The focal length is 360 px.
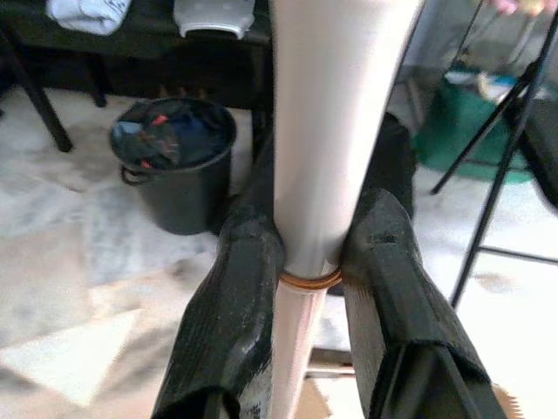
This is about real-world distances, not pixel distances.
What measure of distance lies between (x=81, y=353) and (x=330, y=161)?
0.91m

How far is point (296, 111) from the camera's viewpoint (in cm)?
6.9

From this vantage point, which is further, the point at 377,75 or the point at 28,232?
the point at 28,232

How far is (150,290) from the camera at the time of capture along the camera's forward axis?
886 millimetres

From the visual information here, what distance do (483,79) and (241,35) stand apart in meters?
0.80

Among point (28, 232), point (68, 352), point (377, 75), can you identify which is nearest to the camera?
point (377, 75)

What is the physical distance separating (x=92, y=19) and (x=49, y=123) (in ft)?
1.51

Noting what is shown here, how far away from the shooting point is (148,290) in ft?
2.90

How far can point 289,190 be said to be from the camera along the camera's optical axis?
0.08 metres

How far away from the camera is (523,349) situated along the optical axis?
0.86 metres

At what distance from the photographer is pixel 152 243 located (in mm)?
970

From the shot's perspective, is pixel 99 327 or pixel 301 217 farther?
pixel 99 327

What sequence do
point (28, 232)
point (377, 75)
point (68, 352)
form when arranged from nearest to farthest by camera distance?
point (377, 75), point (68, 352), point (28, 232)

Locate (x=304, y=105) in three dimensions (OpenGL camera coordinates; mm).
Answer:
(4, 19, -67)

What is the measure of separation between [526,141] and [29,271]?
118.0 cm

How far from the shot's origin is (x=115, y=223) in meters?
1.00

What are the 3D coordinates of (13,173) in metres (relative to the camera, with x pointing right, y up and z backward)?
(-0.825, 0.108, -1.095)

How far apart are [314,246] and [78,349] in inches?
34.95

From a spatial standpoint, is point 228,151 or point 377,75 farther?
point 228,151

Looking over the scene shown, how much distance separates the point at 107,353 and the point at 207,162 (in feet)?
1.57

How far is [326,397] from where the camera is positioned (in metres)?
0.76

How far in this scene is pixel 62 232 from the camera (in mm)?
968

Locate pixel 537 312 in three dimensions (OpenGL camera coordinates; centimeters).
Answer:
(67.0, -27.2, -93.2)
